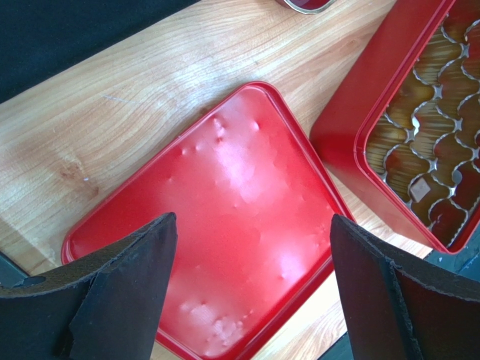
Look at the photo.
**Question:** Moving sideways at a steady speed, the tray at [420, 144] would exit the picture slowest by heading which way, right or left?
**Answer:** Left

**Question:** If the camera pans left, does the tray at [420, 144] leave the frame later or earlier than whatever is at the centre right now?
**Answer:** Earlier

